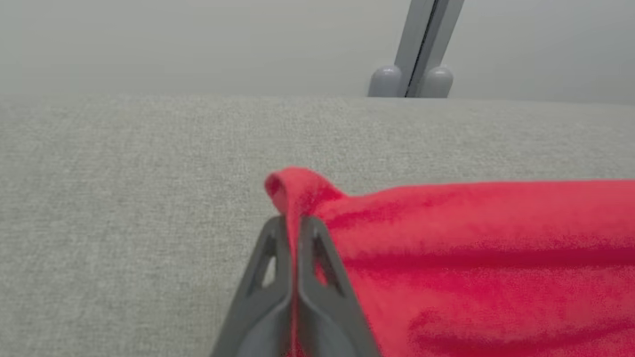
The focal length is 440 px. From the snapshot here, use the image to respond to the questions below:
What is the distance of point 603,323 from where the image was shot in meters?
0.158

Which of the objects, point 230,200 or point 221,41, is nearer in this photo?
point 230,200

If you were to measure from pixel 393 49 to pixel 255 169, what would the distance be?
1.271 feet

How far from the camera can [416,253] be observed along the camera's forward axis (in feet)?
0.527

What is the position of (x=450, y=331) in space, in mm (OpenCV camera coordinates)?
(45, 52, 147)

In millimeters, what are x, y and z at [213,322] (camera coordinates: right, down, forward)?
(-37, 52, 152)

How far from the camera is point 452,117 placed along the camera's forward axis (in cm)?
28.9

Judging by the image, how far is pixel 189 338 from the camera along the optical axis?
0.480 ft

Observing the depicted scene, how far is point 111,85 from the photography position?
538 mm

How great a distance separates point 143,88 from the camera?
21.56 inches

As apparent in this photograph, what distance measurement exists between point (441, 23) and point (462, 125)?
0.310 m

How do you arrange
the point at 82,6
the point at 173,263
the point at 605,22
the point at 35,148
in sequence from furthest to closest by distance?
the point at 605,22, the point at 82,6, the point at 35,148, the point at 173,263

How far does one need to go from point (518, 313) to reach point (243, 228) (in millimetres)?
112

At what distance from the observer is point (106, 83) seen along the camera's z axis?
53.6cm

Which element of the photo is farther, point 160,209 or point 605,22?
point 605,22

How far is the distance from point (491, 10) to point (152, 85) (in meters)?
0.421

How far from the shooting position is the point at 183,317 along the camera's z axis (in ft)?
0.500

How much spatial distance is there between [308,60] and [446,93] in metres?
0.194

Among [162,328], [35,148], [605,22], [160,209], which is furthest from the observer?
[605,22]

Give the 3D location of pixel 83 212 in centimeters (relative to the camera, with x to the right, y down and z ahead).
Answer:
(-10.3, 1.5, 18.6)

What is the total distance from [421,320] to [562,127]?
7.99 inches

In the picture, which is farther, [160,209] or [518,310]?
[160,209]

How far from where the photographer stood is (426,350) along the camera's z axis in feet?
0.476
